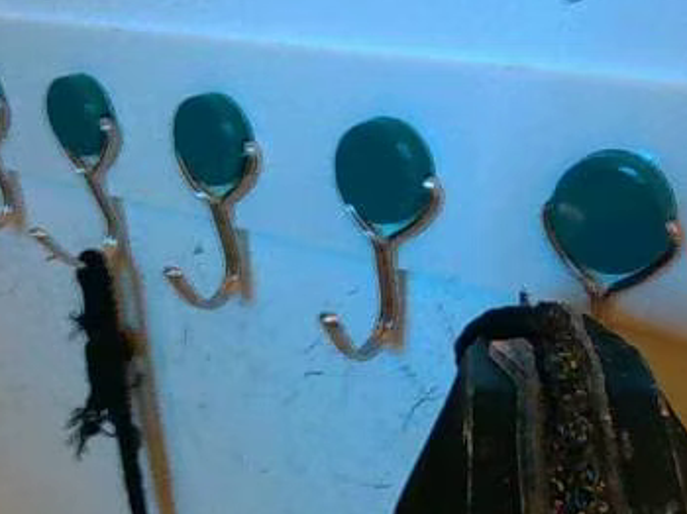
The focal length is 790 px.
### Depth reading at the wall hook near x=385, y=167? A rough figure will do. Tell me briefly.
Maybe 14 centimeters.

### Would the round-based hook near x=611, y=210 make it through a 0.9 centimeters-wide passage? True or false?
False.

